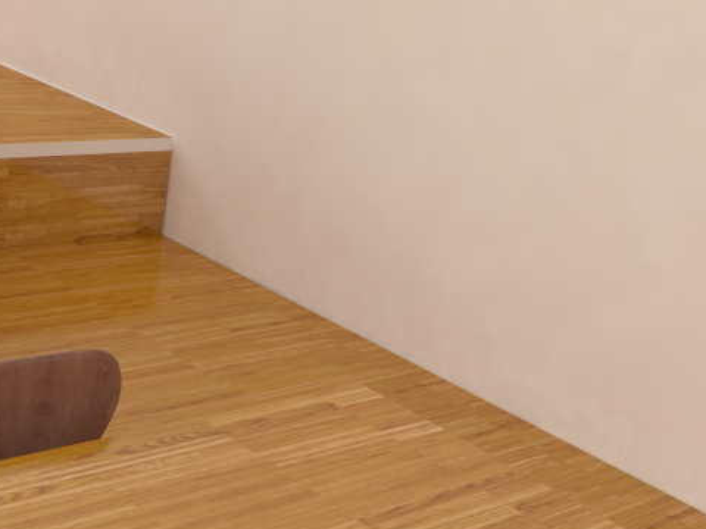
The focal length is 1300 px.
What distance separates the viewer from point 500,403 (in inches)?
152

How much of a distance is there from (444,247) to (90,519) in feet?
7.97

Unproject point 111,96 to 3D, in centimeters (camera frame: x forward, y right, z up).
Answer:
(511, -95, 66)

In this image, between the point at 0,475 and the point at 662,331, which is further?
the point at 662,331

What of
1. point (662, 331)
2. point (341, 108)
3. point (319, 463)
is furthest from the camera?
point (341, 108)

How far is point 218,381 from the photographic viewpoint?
3682mm

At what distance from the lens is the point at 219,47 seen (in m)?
4.61

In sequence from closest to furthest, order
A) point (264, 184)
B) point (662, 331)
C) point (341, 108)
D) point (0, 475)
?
point (0, 475)
point (662, 331)
point (341, 108)
point (264, 184)

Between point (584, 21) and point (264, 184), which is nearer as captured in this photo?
point (584, 21)

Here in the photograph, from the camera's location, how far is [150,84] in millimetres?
4924

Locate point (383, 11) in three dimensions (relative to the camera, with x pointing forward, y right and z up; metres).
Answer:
(4.05, 0.09, 0.77)

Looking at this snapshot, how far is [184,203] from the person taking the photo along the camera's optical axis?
4.85 metres

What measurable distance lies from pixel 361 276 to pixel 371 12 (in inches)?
32.3

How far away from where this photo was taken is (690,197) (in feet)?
11.0

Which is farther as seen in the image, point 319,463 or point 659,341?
point 659,341

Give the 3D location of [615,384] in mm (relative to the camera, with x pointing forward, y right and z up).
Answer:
(3562, 708, -326)

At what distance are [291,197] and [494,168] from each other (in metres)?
0.88

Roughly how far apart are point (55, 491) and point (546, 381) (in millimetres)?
2244

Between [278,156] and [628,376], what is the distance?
4.95ft

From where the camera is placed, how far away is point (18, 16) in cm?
554

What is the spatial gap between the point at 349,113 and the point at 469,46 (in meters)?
0.53

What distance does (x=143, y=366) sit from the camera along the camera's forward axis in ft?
12.1

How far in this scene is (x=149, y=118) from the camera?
195 inches
